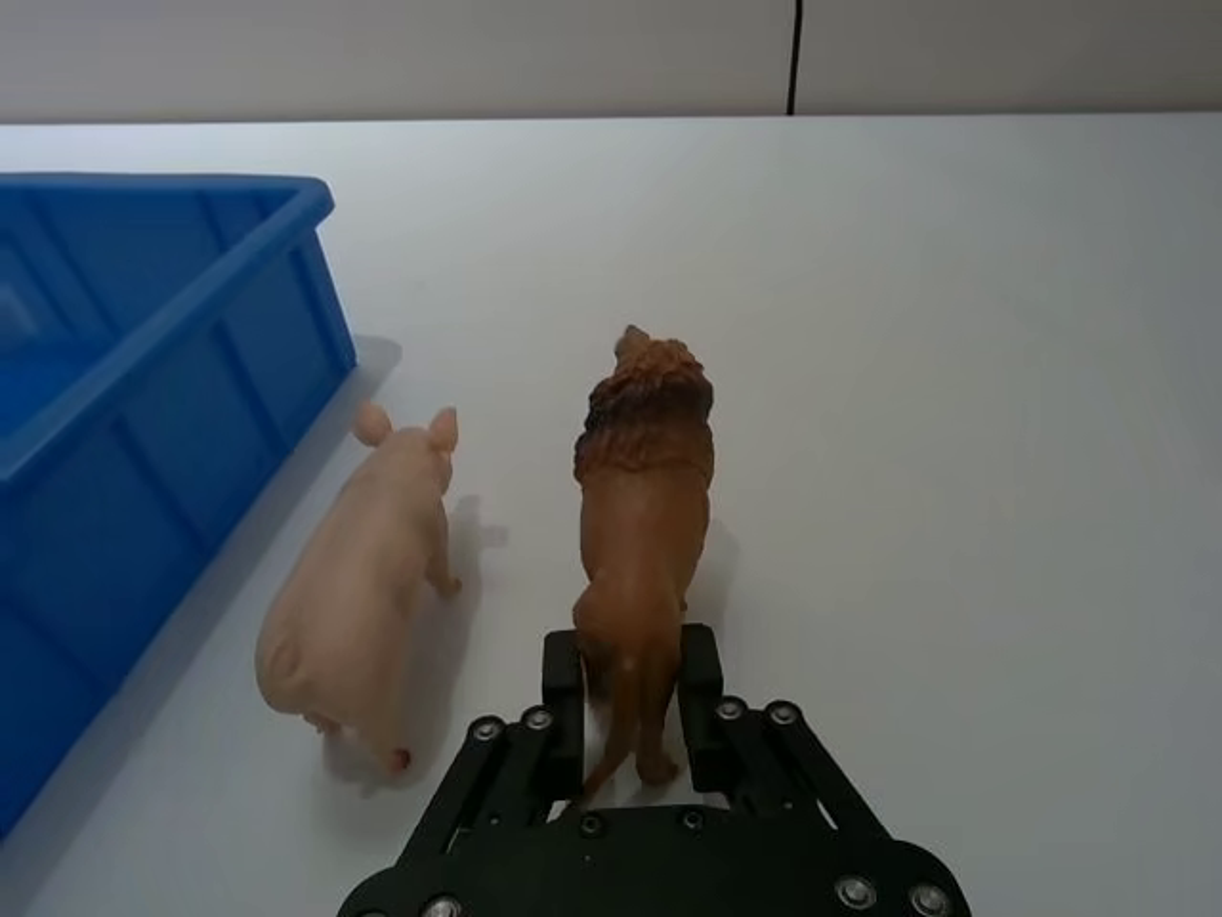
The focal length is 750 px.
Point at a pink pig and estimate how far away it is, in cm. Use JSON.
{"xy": [333, 639], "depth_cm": 15.1}
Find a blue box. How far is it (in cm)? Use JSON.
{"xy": [176, 342], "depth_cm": 19.9}
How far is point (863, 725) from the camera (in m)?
0.181
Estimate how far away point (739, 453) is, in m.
0.253
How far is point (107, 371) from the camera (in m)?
0.183
